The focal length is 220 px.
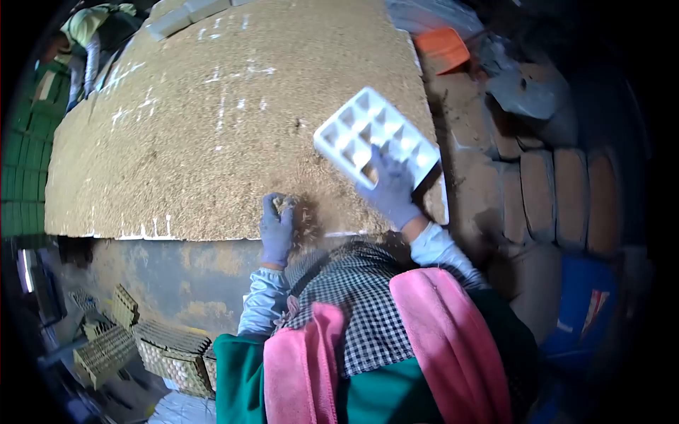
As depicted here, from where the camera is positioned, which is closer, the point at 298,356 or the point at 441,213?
the point at 298,356

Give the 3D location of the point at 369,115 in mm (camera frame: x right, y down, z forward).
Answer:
(97, -228, 490)

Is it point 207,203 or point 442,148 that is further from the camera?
point 442,148

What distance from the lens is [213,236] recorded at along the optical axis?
1.669ft

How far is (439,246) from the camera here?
35.9cm

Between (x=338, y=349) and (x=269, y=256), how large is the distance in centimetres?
24.2

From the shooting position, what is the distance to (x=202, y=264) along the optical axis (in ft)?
4.32

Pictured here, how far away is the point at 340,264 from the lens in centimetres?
51.4

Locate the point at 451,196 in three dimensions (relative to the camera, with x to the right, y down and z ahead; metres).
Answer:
(0.930, -0.092, 1.477)

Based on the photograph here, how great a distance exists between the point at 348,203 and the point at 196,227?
1.339 ft

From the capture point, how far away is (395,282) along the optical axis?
0.28 metres

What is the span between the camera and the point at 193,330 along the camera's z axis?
3.996 ft

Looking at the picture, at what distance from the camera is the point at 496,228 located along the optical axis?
1281 mm

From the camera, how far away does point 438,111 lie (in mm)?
1357

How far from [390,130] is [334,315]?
443 mm

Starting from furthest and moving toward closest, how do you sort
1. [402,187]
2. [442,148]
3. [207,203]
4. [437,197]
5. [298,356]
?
[442,148], [437,197], [207,203], [402,187], [298,356]

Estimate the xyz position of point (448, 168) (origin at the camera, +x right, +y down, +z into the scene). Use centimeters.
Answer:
(91.1, -31.0, 147.4)

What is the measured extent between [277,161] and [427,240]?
38.7cm

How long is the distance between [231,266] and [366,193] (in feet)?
4.16

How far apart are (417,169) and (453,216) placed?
4.033 feet

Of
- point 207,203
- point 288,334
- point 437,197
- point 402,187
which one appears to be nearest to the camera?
point 288,334

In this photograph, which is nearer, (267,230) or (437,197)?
(267,230)

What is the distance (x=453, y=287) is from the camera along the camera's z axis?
0.23 metres
